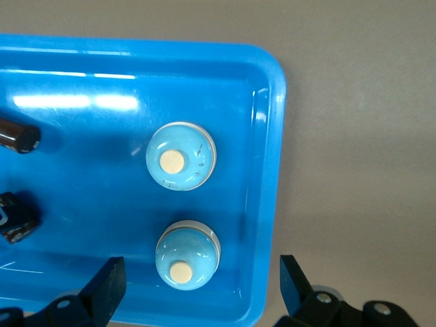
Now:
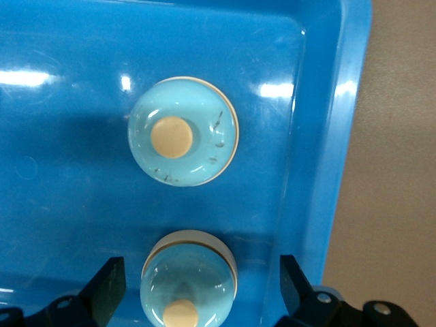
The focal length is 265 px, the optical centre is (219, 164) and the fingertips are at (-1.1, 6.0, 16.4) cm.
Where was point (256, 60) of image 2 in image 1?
[225, 110]
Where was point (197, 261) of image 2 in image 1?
[191, 239]
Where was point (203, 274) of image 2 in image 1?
[196, 247]
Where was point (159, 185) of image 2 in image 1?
[166, 190]
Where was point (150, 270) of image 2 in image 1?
[161, 245]
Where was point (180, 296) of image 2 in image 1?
[180, 260]
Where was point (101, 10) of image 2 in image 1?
[126, 81]
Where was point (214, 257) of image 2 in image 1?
[203, 236]
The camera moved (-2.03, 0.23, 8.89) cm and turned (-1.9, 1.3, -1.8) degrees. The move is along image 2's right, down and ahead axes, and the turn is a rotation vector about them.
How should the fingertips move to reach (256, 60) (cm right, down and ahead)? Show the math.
Match in image 1: (225, 110)
Lens distortion: small
Without the rotation = (225, 110) rotated by (1.9, -1.3, 1.8) degrees = (221, 101)
Disparity in y = 101 − 60 = 41 px
Pixels from centre = 101 − 164 = -63 px
Depth = (focal length × move down − pixels from centre × move ahead) ÷ disparity = (265 × 0.23 − (-63) × 8.89) ÷ 41 = (60.95 − (-560.07)) ÷ 41 = 621.02 ÷ 41 = 15.1 cm
Right of the camera = (x − centre x) × depth ÷ focal length = (256 − 219) × 15.1 ÷ 265 = 2.1 cm
Down from the camera = (y − centre y) × depth ÷ focal length = (60 − 164) × 15.1 ÷ 265 = -5.9 cm
Offset = (right, down, depth) − fingertips = (2.1, -5.9, 15.1) − (-1.1, 6.0, 16.4) = (3.2, -11.9, -1.3) cm
If I closed now, would that point be between the fingertips? no
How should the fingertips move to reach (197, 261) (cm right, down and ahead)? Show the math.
Match in image 1: (191, 239)
Lens distortion: small
Without the rotation = (191, 239) rotated by (1.9, -1.3, 1.8) degrees = (183, 229)
Disparity in y = 229 − 261 = -32 px
Pixels from centre = 229 − 164 = 65 px
Depth = (focal length × move down − pixels from centre × move ahead) ÷ disparity = (265 × 0.23 − 65 × 8.89) ÷ (-32) = (60.95 − 577.85) ÷ (-32) = -516.9 ÷ (-32) = 16.2 cm
Right of the camera = (x − centre x) × depth ÷ focal length = (197 − 219) × 16.2 ÷ 265 = -1.3 cm
Down from the camera = (y − centre y) × depth ÷ focal length = (261 − 164) × 16.2 ÷ 265 = 5.9 cm
Offset = (right, down, depth) − fingertips = (-1.3, 5.9, 16.2) − (-1.1, 6.0, 16.4) = (-0.2, -0.1, -0.2) cm
If I closed now, would that point be between the fingertips? yes
